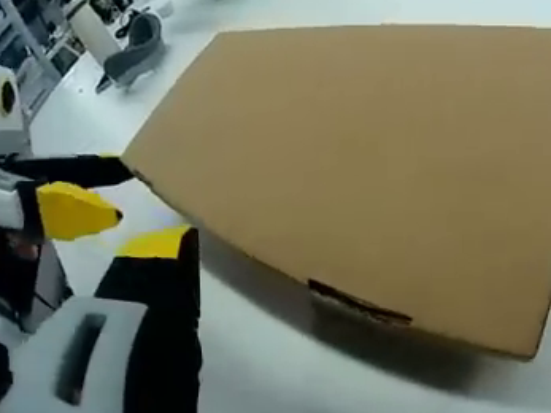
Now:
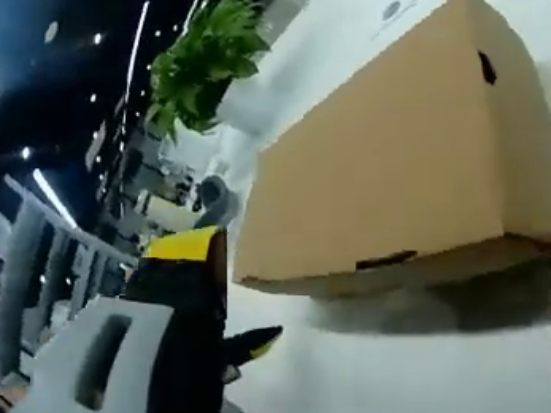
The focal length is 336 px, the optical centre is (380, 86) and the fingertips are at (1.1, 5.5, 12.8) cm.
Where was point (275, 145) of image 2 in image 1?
[241, 34]
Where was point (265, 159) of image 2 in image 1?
[222, 43]
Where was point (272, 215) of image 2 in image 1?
[194, 113]
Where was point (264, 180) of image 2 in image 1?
[207, 65]
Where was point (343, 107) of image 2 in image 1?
[348, 49]
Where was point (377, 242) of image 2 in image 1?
[352, 275]
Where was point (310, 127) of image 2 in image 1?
[292, 43]
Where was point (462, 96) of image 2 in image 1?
[534, 156]
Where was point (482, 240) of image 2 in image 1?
[495, 348]
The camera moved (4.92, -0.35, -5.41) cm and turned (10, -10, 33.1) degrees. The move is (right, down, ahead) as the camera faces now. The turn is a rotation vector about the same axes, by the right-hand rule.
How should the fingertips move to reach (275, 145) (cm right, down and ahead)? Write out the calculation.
In image 1: (241, 34)
Lens distortion: small
Corrected for the turn = (241, 34) rotated by (-10, 10, -33.1) degrees = (313, 155)
Shift in x = 313 - 275 = 38 px
Pixels from centre = 313 - 380 = -67 px
Depth = (focal length * move right - pixels from centre * move ahead) / shift = (336 * 4.92 - (-67) * (-5.41)) / 38 = (1653.12 - 362.47) / 38 = 1290.65 / 38 = 34.0 cm
Right of the camera ~ -11.2 cm
Down from the camera ~ 6.3 cm
Offset = (right, down, depth) - fingertips = (-11.2, 6.3, 34.0) - (1.1, 5.5, 12.8) = (-12.3, 0.8, 21.2) cm
Would closing now pinch that exact spot? no
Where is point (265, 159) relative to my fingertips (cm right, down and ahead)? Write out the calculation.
In image 1: (222, 43)
Lens distortion: too large to triangulate
Depth ~ 34.0 cm
Right of the camera ~ -12.4 cm
Down from the camera ~ 7.9 cm
Offset = (right, down, depth) - fingertips = (-12.4, 7.9, 34.0) - (1.1, 5.5, 12.8) = (-13.5, 2.4, 21.2) cm
Would closing now pinch that exact spot? no
